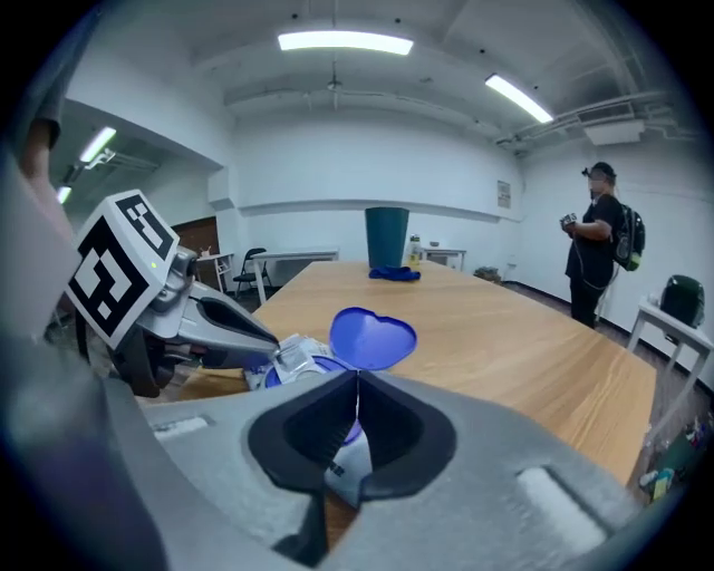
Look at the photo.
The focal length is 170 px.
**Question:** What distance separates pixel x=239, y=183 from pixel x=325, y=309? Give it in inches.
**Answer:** 115.0 in.

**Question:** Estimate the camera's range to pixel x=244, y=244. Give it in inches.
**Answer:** 92.5 in.

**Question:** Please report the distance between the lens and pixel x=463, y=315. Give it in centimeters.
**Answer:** 32.9 cm.

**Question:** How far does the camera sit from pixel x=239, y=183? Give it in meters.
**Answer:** 2.022 m.

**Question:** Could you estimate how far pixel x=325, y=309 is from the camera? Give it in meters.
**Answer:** 0.367 m.

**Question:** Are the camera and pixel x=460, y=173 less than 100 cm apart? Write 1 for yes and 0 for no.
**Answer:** 0

